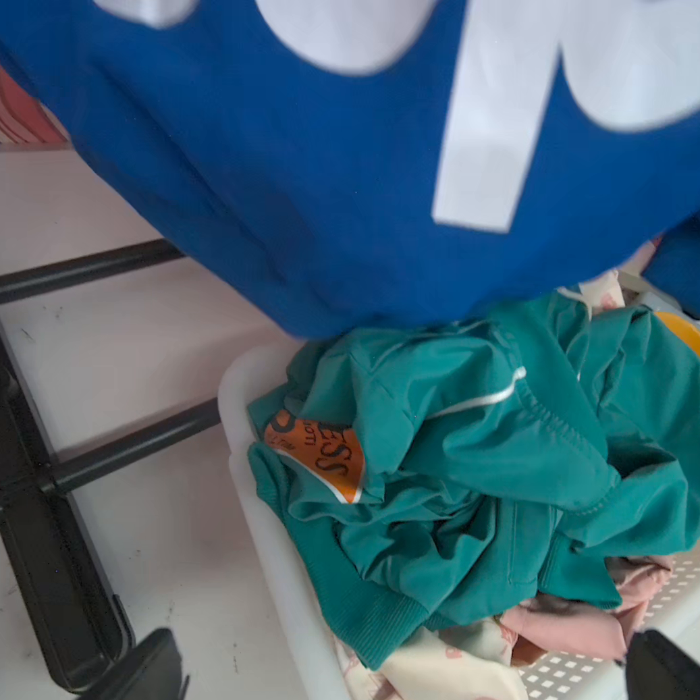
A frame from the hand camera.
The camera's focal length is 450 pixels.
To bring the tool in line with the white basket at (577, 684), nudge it right.
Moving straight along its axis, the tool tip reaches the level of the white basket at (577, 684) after 10 centimetres.
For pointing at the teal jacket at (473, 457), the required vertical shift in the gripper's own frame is down.
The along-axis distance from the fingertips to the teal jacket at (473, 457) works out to 12 centimetres.
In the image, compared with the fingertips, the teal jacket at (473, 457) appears higher.
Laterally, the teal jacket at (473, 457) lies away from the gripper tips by 4 centimetres right.
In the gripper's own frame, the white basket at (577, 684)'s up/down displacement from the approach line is 16 centimetres down.
